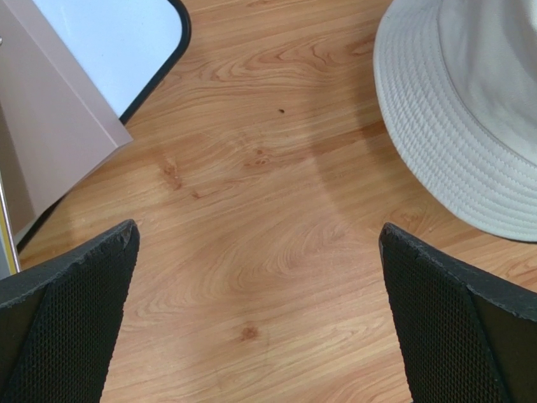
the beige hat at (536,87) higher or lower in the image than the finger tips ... Higher
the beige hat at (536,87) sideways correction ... Right 16.9cm
